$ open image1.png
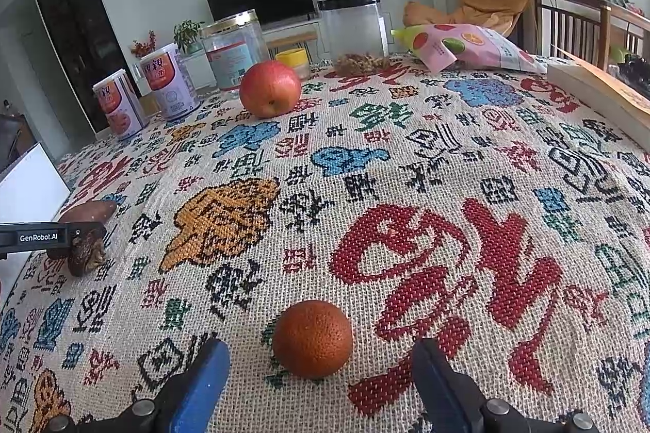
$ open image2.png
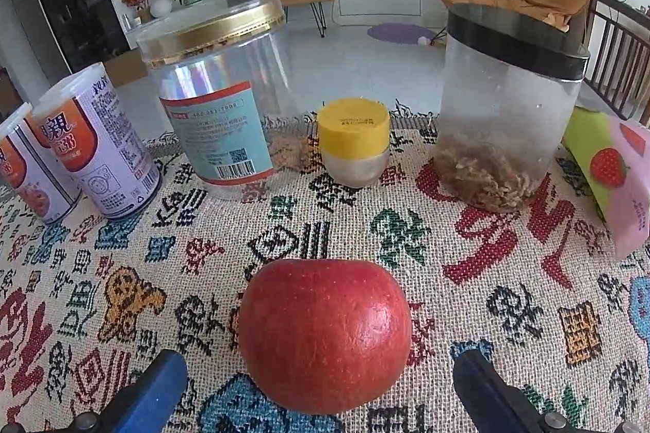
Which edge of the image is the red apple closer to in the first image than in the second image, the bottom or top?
top

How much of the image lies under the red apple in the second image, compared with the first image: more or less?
less

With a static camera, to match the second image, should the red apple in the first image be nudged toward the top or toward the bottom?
toward the bottom

